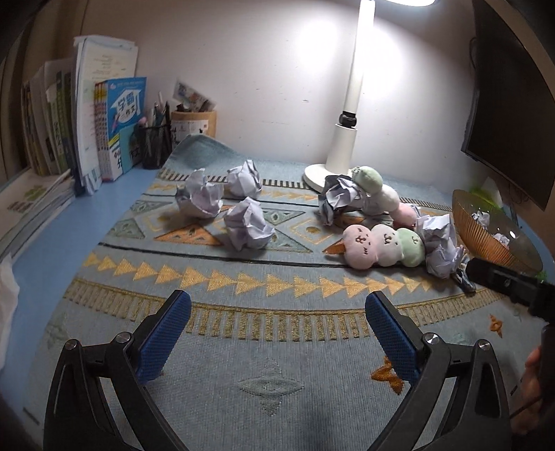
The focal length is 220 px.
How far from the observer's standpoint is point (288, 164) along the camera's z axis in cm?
46.3

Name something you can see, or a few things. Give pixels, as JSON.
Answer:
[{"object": "amber glass bowl", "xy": [485, 238]}, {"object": "dark monitor", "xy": [517, 111]}, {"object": "mesh pen holder", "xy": [155, 143]}]

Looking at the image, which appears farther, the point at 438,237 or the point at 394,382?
the point at 438,237

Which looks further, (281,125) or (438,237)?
(281,125)

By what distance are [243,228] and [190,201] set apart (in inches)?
2.81

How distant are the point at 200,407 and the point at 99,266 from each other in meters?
0.177

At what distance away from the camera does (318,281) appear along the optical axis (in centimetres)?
20.3

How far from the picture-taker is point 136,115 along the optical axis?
1.166ft

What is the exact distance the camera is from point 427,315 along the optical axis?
171mm

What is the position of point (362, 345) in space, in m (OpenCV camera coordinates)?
(0.069, 0.097, 0.147)

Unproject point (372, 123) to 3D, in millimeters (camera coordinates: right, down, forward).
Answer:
(218, -236, 424)

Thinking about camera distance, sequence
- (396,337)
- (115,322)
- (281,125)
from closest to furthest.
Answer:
1. (396,337)
2. (115,322)
3. (281,125)

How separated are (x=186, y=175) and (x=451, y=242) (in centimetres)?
43.3

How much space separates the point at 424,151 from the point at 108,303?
68.1 cm

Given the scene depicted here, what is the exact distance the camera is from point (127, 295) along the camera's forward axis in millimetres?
154

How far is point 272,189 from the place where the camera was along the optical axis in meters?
0.357

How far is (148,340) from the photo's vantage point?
0.063m

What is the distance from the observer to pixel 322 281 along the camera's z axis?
0.665 feet
